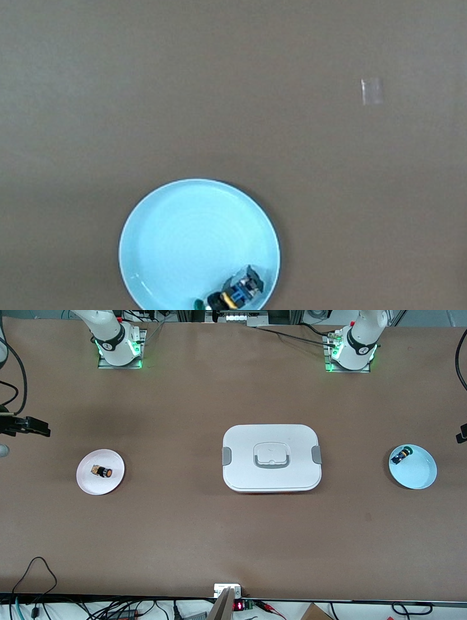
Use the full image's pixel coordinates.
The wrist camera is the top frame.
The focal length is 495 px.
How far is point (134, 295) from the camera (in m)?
0.573
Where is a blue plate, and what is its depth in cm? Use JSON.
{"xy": [181, 248], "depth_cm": 58.1}
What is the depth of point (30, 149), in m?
0.564
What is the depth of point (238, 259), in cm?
58.3
